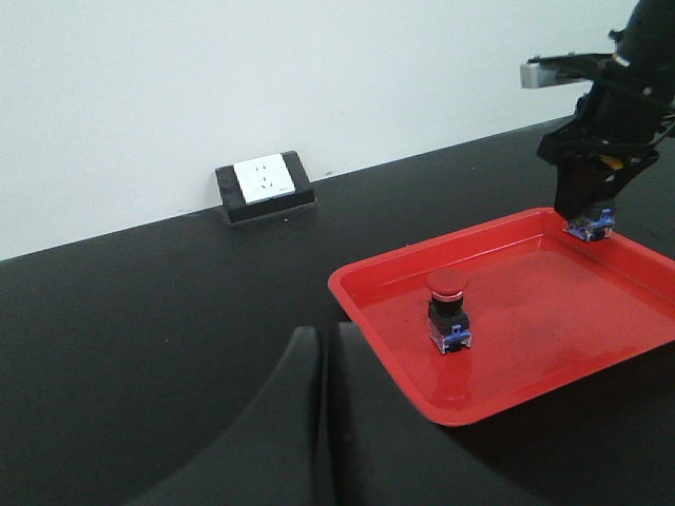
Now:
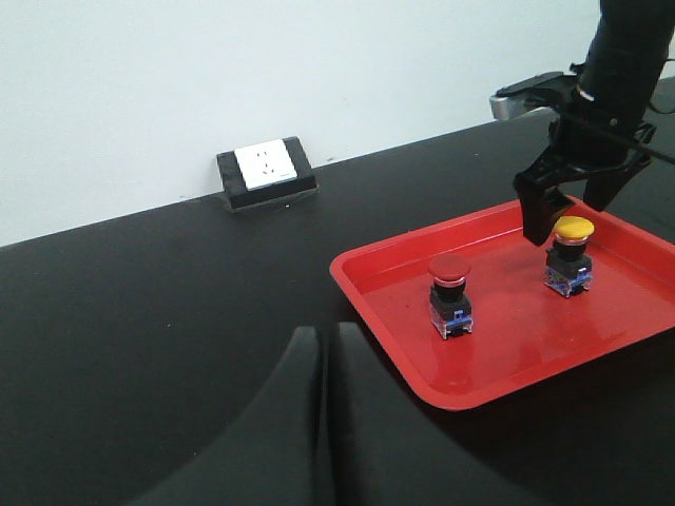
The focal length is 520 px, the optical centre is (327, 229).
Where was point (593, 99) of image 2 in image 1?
moved
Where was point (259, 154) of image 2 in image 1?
[258, 168]
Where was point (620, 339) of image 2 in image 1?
[619, 354]
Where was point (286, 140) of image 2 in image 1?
[284, 154]
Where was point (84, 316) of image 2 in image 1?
[81, 331]
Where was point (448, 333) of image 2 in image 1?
[447, 348]
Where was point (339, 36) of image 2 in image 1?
[337, 52]
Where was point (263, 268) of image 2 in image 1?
[261, 282]
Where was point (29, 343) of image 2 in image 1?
[25, 358]
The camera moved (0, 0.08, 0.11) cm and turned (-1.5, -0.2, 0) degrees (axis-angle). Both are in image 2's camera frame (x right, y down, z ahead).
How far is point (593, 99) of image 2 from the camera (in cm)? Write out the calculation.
Match in image 1: it moved, so can't triangulate
Depth ≈ 42.6 cm
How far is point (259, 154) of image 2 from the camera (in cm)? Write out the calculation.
Match in image 1: (258, 168)
Lens distortion: small
Corrected for the turn = (258, 168) rotated by (1.5, 0.2, 0) degrees = (260, 154)
Parallax in x = 260 - 259 = 1 px, too small to triangulate
Depth ≈ 87.1 cm
